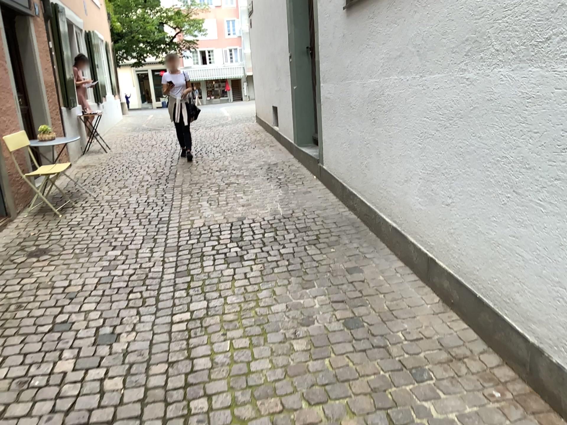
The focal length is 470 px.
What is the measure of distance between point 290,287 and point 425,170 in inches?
42.3

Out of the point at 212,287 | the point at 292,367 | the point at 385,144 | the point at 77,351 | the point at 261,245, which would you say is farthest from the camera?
the point at 261,245

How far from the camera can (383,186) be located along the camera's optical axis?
3.40m

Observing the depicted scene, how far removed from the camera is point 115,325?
8.78 ft

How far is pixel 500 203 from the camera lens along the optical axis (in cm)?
202

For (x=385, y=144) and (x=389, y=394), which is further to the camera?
(x=385, y=144)

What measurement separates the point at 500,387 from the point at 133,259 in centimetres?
265

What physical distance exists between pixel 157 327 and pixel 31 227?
2.48 meters

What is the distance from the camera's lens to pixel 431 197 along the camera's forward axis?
104 inches

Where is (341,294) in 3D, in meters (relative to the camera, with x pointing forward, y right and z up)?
(2.79, 0.37, -0.48)

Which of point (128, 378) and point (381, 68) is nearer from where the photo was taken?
point (128, 378)

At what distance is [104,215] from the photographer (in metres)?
4.74

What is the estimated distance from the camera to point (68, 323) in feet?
8.91

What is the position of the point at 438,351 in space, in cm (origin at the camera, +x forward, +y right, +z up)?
(218, 74, -64)

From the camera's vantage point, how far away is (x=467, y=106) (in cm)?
219

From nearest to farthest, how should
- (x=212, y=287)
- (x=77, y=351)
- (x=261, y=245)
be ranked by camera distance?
(x=77, y=351)
(x=212, y=287)
(x=261, y=245)

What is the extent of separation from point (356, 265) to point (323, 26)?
2651 mm

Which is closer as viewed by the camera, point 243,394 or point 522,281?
point 522,281

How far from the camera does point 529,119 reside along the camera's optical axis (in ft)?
5.83

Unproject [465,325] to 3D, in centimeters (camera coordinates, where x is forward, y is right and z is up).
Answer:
(236, 93, -56)

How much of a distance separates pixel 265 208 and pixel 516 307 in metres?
2.87

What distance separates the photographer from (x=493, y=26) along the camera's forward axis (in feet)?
6.39

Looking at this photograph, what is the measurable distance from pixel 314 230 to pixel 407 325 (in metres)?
1.58
